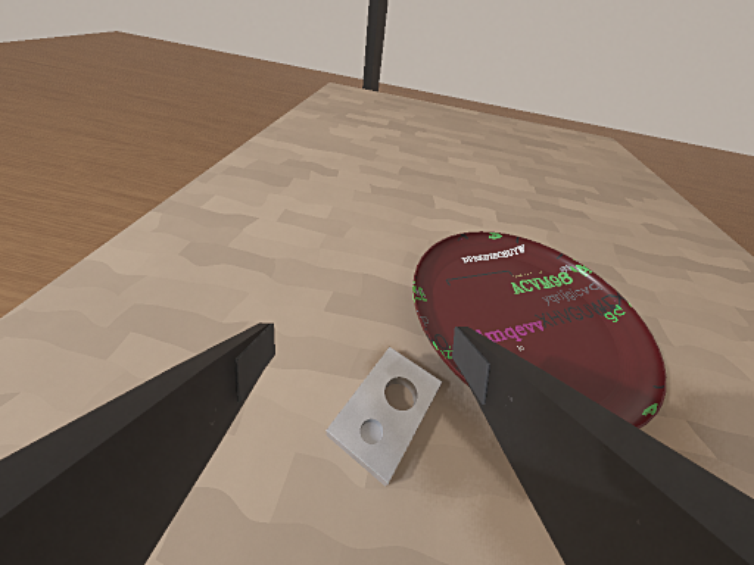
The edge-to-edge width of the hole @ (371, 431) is 14 mm.
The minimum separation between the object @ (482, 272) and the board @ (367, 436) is 10 mm.
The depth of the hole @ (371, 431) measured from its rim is 7 mm.
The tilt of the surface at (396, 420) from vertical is 90°.
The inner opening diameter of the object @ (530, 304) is 200 mm.
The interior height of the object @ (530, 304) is 15 mm.
